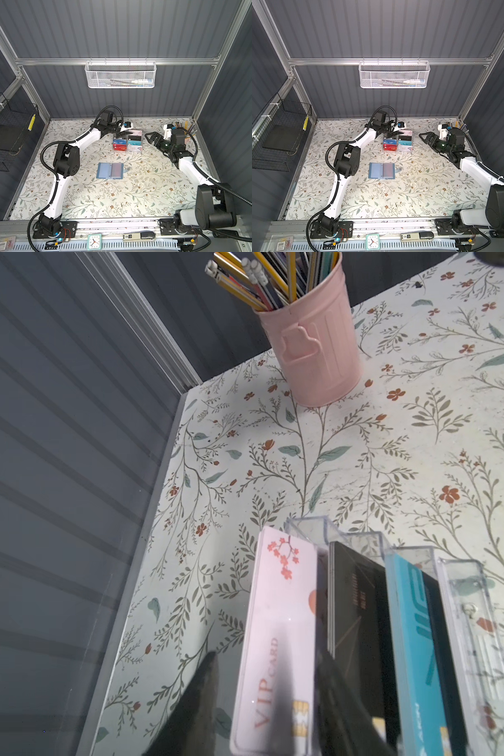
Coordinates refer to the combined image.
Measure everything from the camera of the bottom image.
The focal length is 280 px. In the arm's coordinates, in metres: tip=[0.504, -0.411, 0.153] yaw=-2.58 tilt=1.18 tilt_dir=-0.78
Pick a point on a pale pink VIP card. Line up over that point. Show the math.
Pale pink VIP card: pixel (280, 623)
Spot straight below the gripper: (299, 681)
Offset right in the image ≈ -0.005 m
Offset up in the image ≈ 0.021 m
Image right, in the arm's axes = (cos(yaw), sin(yaw)) = (cos(-2.58), sin(-2.58)) = (-0.846, -0.533)
Image up, in the arm's axes = (-sin(yaw), cos(yaw)) = (0.533, -0.846)
Move = offset right × image right + offset up × image up = -0.005 × (-0.846, -0.533) + 0.021 × (0.533, -0.846) = (0.015, -0.015) m
New position = tip + move = (0.504, -0.411) + (0.015, -0.015) = (0.519, -0.426) m
Distance to move = √(0.015² + (-0.015)²) = 0.021 m
Lined up already (within 0.02 m)? 0.021 ≥ 0.02, so no
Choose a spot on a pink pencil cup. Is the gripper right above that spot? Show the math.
Pink pencil cup: pixel (315, 347)
Spot straight below the gripper: (299, 681)
Offset right in the image ≈ 0.035 m
Offset up in the image ≈ 0.275 m
Image right, in the arm's axes = (cos(yaw), sin(yaw)) = (cos(-2.58), sin(-2.58)) = (-0.846, -0.533)
Image up, in the arm's axes = (-sin(yaw), cos(yaw)) = (0.533, -0.846)
Move = offset right × image right + offset up × image up = 0.035 × (-0.846, -0.533) + 0.275 × (0.533, -0.846) = (0.117, -0.251) m
New position = tip + move = (0.504, -0.411) + (0.117, -0.251) = (0.621, -0.662) m
Distance to move = √(0.117² + (-0.251)²) = 0.277 m
Lined up (within 0.02 m)? 0.277 ≥ 0.02, so no
